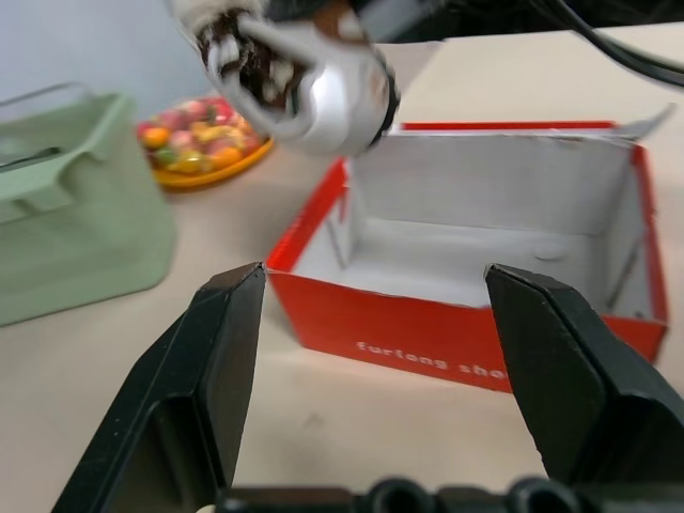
Between pixel (565, 324) and the pale green plastic bin at (75, 204), the nearer to the camera turns out to be pixel (565, 324).
The estimated distance from pixel (577, 302) to the pale green plastic bin at (75, 204) is 34 cm.
Looking through the camera, pixel (468, 199) is about 32 cm away.
The distance between the camera and pixel (348, 382) comes out to 26 cm.
For pixel (600, 211) versus pixel (590, 358), closer to the camera is pixel (590, 358).
